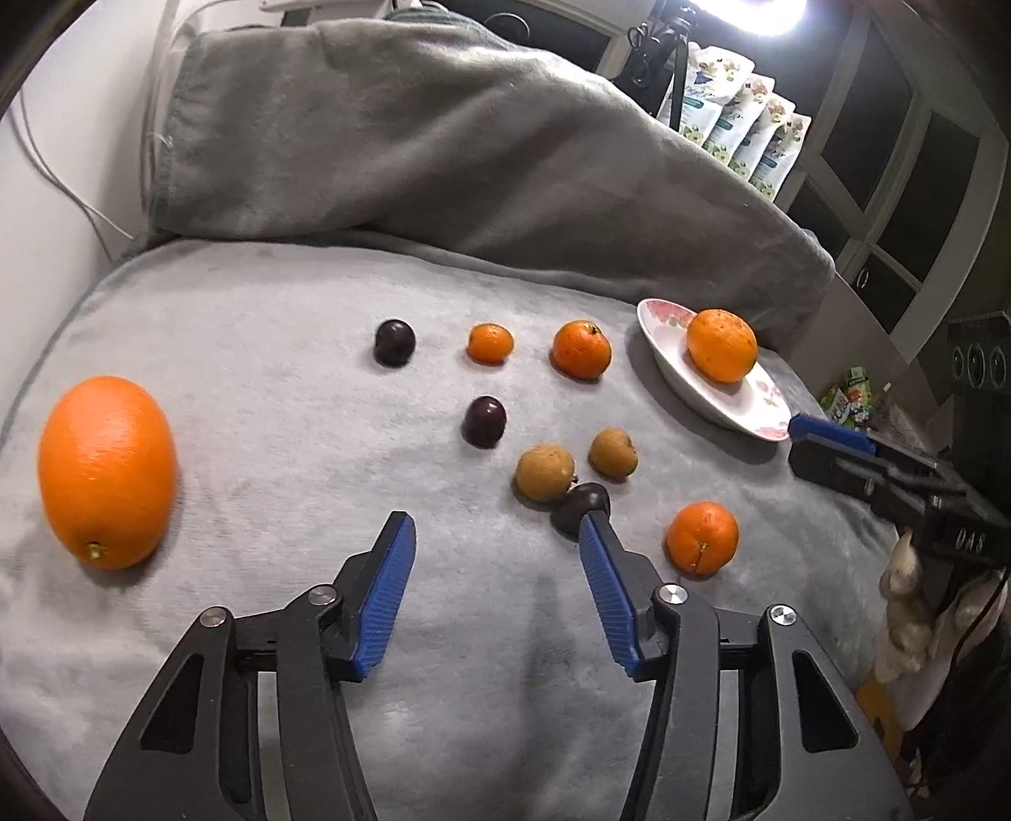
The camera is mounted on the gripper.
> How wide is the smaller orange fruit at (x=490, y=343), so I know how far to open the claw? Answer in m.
I'd put it at 0.028 m.
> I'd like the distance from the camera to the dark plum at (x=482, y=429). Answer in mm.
I'd estimate 187 mm.
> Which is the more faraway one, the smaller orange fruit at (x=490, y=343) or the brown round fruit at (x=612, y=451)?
It's the smaller orange fruit.
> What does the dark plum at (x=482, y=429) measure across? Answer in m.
Maybe 0.020 m.
